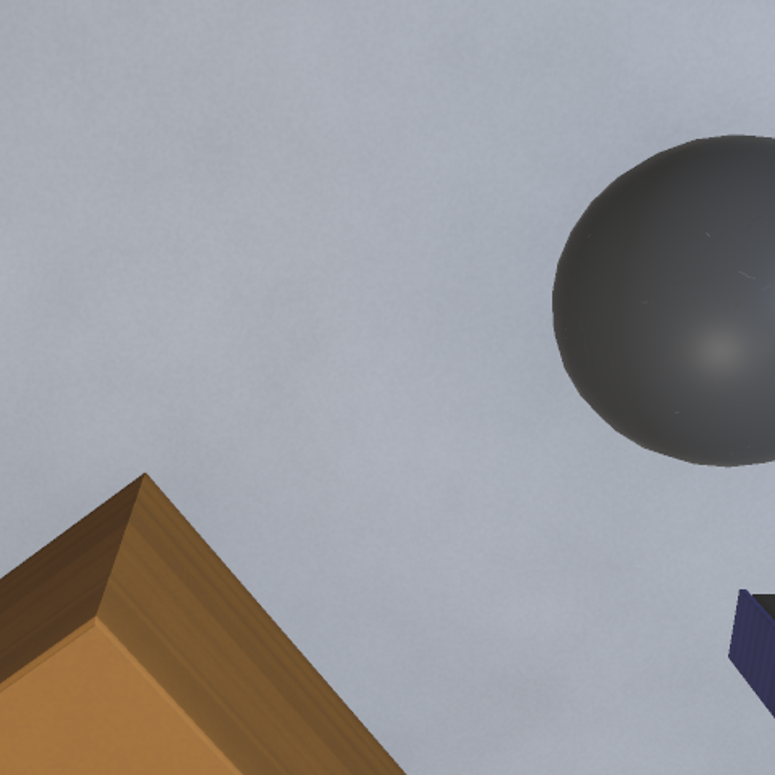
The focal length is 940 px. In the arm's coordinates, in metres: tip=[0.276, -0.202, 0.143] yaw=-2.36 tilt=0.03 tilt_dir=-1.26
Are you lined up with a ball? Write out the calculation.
Ball: pixel (735, 301)
Going straight down, the gripper lands at: (280, 391)
Offset right in the image ≈ 0.050 m
Offset up in the image ≈ 0.022 m
Image right, in the arm's axes = (cos(yaw), sin(yaw)) = (cos(-2.36), sin(-2.36)) = (-0.710, -0.704)
Image up, in the arm's axes = (-sin(yaw), cos(yaw)) = (0.704, -0.710)
Move = offset right × image right + offset up × image up = 0.050 × (-0.710, -0.704) + 0.022 × (0.704, -0.710) = (-0.020, -0.051) m
Target = tip + move = (0.276, -0.202) + (-0.020, -0.051) = (0.256, -0.253) m
Distance to move = √((-0.020)² + (-0.051)²) = 0.055 m
Lined up (within 0.02 m)? 0.055 ≥ 0.02, so no
